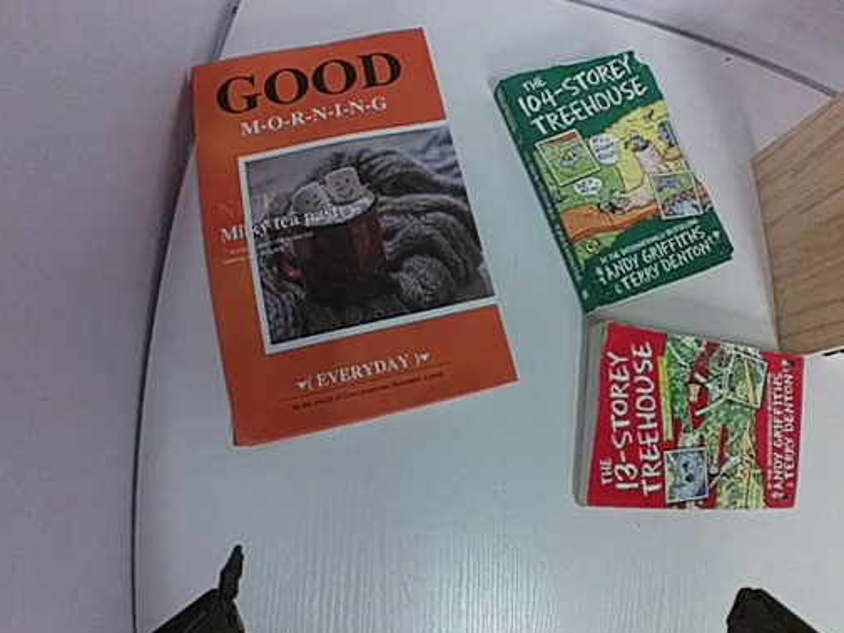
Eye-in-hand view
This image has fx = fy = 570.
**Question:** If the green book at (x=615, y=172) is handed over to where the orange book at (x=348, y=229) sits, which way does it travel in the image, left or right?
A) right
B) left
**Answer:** B

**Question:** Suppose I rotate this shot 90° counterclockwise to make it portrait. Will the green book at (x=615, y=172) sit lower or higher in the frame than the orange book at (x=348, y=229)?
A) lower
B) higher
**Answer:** B

